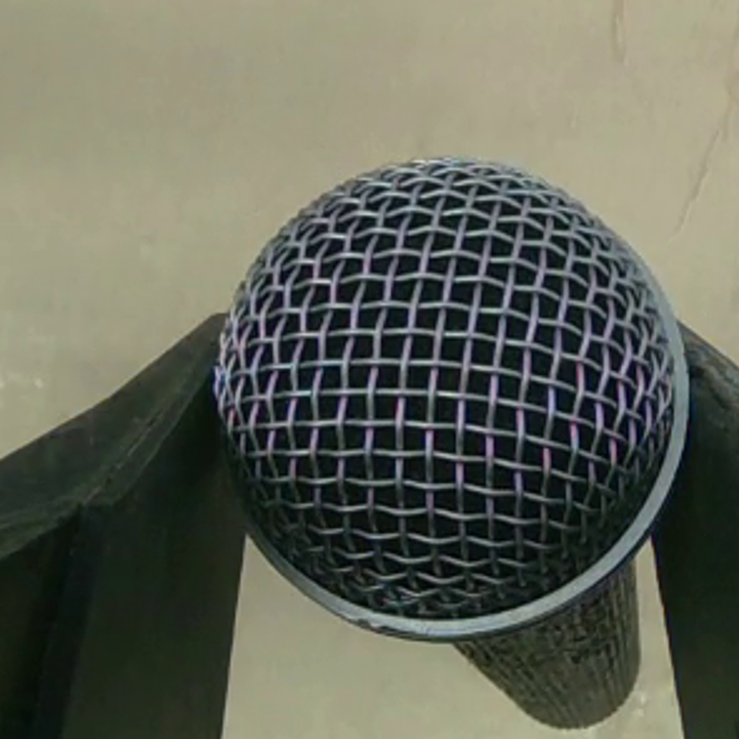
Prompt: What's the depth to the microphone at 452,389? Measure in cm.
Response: 10.3cm

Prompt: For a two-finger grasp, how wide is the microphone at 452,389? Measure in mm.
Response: 49mm

